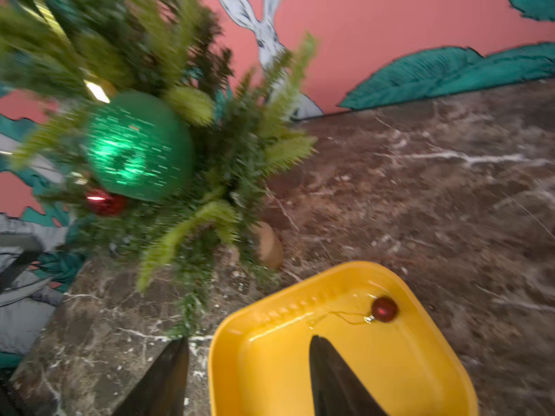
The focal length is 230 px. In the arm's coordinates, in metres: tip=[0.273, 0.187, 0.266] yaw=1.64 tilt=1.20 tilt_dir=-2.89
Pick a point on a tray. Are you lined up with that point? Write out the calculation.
Tray: at (400, 357)
Where the gripper would land if it went straight down: (339, 397)
Error right in the picture: about 0.075 m
Error up in the picture: about 0.032 m
Picture right, in the arm's axes = (cos(yaw), sin(yaw)) = (cos(1.64), sin(1.64)) = (-0.069, 0.998)
Picture up, in the arm's axes = (-sin(yaw), cos(yaw)) = (-0.998, -0.069)
Move = error right * picture right + error up * picture up = 0.075 * (-0.069, 0.998) + 0.032 * (-0.998, -0.069) = (-0.037, 0.073) m
Target = tip + move = (0.273, 0.187) + (-0.037, 0.073) = (0.236, 0.260) m
Distance to move = sqrt((-0.037)^2 + 0.073^2) = 0.082 m
Lined up (within 0.02 m)? 0.082 >= 0.02, so no
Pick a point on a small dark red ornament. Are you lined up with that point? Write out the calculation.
Small dark red ornament: at (106, 204)
Where the gripper would land if it went straight down: (339, 397)
Error right in the picture: about -0.091 m
Error up in the picture: about 0.081 m
Picture right, in the arm's axes = (cos(yaw), sin(yaw)) = (cos(1.64), sin(1.64)) = (-0.069, 0.998)
Picture up, in the arm's axes = (-sin(yaw), cos(yaw)) = (-0.998, -0.069)
Move = error right * picture right + error up * picture up = -0.091 * (-0.069, 0.998) + 0.081 * (-0.998, -0.069) = (-0.075, -0.096) m
Target = tip + move = (0.273, 0.187) + (-0.075, -0.096) = (0.198, 0.091) m
Distance to move = sqrt((-0.075)^2 + (-0.096)^2) = 0.122 m
Lined up (within 0.02 m)? 0.122 >= 0.02, so no
